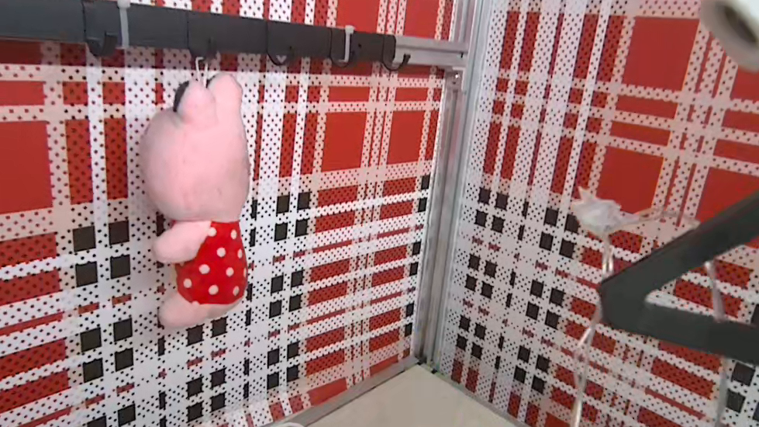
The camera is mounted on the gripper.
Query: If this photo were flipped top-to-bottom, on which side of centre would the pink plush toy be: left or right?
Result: Left.
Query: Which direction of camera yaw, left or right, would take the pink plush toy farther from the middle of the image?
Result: Right.
